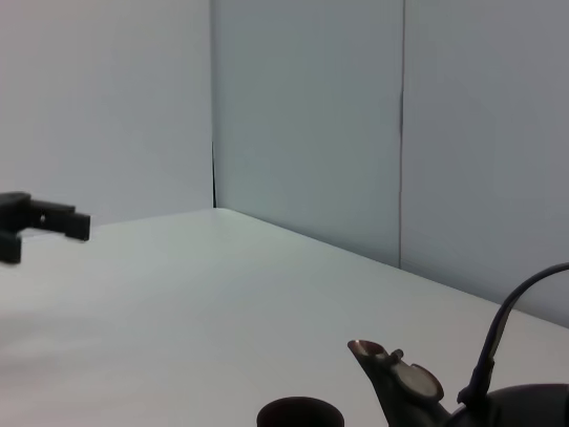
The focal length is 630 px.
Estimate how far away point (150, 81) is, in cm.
93.6
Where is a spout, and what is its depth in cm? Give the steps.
Position in the image: (408, 392)
Opposite edges: (376, 393), (423, 369)
Span in the image = √((423 − 376)² + (393 − 369)²) = 53 px
Physical span ≈ 2.5 cm
Distance from the camera = focal length × physical span ÷ span in the image = 630 × 2.5 ÷ 53 = 29.7 cm
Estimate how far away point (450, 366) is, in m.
0.50
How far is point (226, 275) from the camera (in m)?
0.71
